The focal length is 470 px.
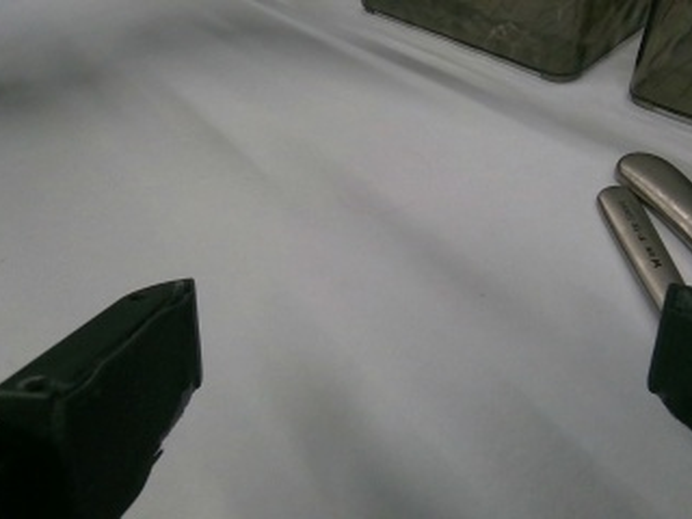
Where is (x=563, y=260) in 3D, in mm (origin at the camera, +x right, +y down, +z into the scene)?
(70, 0, 147)

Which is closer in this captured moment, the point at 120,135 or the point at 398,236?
the point at 398,236

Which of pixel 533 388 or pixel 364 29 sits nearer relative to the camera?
pixel 533 388

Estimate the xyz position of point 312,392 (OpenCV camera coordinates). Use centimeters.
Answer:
(-1.0, 3.9, 13.8)

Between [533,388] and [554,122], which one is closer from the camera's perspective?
[533,388]

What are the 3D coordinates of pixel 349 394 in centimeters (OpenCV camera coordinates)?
(0.1, 3.9, 13.5)

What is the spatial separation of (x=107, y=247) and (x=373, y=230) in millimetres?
110

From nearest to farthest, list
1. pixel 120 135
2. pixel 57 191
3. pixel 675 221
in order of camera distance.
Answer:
pixel 675 221
pixel 57 191
pixel 120 135

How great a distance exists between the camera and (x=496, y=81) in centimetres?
21.4

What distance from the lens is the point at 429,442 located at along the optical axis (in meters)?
0.12

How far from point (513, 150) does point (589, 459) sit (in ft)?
0.39

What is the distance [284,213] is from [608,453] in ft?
0.44

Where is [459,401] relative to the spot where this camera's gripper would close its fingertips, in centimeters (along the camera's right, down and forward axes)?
(1.5, 3.2, 1.5)

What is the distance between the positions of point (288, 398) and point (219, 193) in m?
0.10

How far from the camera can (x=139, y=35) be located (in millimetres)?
331

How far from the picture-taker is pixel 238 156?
218 mm

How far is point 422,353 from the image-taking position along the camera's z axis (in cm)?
13.8

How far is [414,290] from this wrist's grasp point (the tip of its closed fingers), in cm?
4.1

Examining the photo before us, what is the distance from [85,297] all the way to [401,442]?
13.1 cm

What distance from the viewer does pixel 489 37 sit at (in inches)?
8.63

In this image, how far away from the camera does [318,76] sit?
24.8 cm

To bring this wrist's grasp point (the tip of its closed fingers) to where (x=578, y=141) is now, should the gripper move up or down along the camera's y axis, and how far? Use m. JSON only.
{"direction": "up", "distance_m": 0.053}

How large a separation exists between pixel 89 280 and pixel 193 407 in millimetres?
79

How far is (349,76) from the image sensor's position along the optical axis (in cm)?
24.2

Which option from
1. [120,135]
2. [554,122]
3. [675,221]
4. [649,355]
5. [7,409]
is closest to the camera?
[7,409]

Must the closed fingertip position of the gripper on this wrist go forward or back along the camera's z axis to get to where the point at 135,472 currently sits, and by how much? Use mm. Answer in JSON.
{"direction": "back", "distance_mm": 48}

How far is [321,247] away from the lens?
173 mm
